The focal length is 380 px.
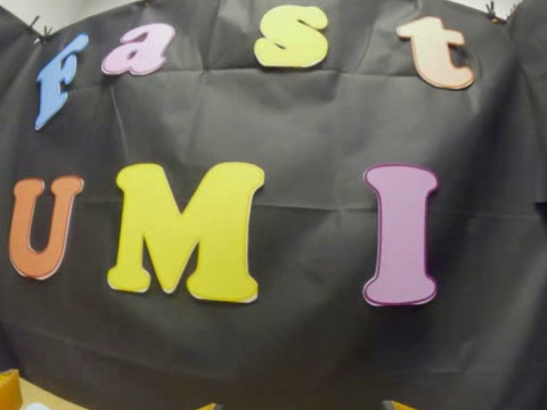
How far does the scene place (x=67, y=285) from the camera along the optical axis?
73.0cm

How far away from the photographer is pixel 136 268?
29.18 inches

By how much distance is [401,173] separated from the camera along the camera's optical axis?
73.4 centimetres

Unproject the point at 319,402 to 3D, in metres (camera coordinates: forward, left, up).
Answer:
(0.656, -0.092, -0.449)

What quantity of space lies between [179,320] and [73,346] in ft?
0.930

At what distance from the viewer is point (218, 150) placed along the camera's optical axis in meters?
0.786

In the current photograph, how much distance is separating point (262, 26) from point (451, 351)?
95.6 cm

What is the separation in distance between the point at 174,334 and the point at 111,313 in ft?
0.515

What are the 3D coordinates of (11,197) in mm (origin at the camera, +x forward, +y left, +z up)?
(734, 617, 57)

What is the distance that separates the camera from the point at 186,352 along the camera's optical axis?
704 mm

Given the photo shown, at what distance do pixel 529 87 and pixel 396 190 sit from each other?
586 mm

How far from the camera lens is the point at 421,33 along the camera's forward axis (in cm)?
83.3

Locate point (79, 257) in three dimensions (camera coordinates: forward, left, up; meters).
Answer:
(0.745, 0.431, -0.112)

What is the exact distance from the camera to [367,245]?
70.2cm

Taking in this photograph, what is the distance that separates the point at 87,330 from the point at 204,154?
511mm

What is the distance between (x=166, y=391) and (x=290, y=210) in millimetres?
518

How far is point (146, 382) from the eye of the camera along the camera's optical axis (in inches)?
27.99

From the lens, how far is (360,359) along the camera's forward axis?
2.185 ft
